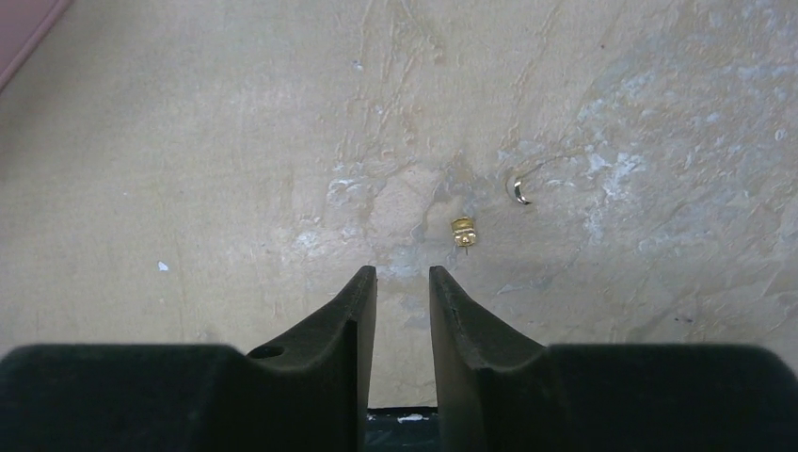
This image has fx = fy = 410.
Operator: How much approach distance remains between the fingertips and the pink box at x=25, y=33? [centimeters]
Robot: 8.8 centimeters
Operator: Is the pink box at x=25, y=33 left or right of the robot hand?
Robot: Left
